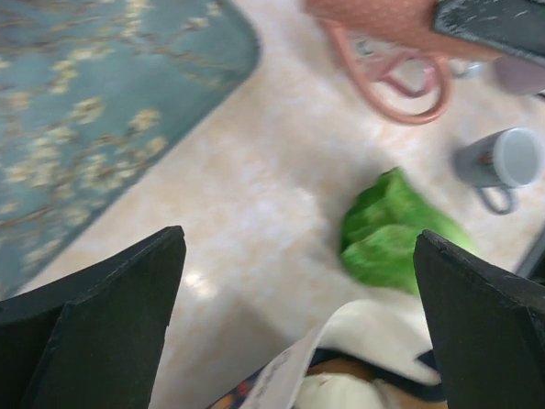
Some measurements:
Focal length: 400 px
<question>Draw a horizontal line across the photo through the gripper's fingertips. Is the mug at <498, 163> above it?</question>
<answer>Yes.</answer>
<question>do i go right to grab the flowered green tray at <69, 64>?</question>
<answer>no</answer>
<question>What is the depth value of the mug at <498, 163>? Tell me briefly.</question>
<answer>Estimated at 44.2 centimetres.</answer>
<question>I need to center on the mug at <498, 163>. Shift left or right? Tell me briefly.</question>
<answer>From what I can see, right.</answer>
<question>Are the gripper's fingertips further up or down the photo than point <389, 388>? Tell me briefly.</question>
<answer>In the photo, the gripper's fingertips appear further up.</answer>
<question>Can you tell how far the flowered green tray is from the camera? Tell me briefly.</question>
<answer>Maybe 39.2 centimetres.</answer>
